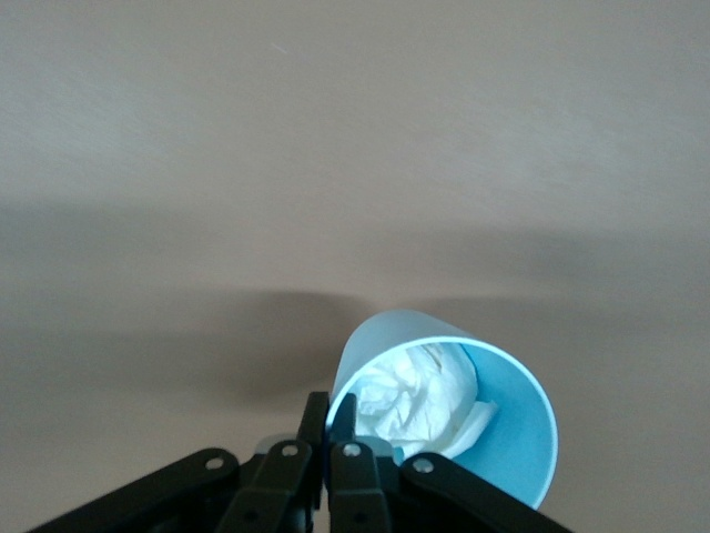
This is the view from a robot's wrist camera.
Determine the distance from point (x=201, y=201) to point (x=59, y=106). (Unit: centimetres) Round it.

8 cm

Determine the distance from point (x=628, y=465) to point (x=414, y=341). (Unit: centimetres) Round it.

25 cm

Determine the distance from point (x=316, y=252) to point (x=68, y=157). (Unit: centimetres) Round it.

14 cm

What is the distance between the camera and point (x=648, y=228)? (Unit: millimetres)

266 mm

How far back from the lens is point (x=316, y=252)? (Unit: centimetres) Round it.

25 cm

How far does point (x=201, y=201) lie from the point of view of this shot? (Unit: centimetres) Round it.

24 cm

